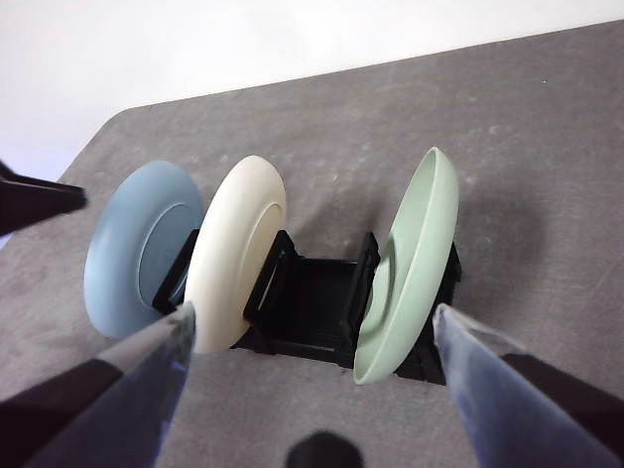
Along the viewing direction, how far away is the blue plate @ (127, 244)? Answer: 42.4 cm
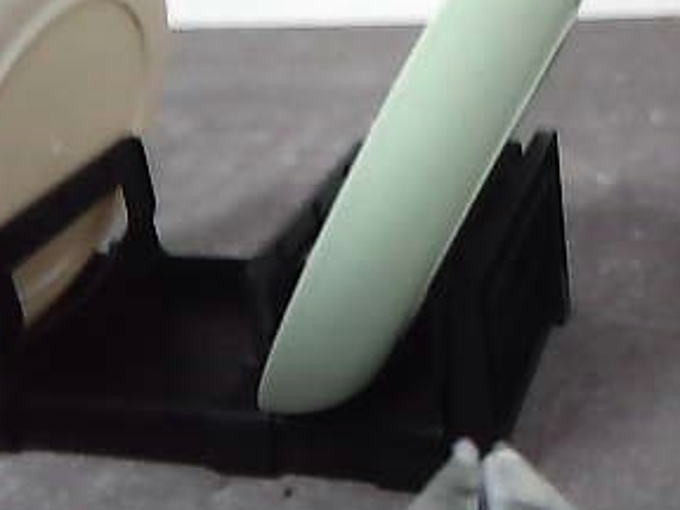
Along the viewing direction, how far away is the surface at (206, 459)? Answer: 37.1 cm
